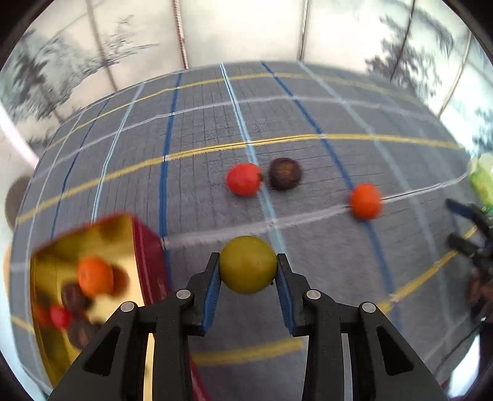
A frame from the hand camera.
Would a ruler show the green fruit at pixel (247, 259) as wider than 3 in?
no

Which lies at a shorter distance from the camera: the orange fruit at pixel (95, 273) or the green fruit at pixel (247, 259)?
the green fruit

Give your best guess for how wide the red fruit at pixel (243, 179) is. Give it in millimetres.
about 33 mm

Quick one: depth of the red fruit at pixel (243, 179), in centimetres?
about 17.0 cm

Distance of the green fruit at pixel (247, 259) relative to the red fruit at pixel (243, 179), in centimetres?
about 8.9 cm

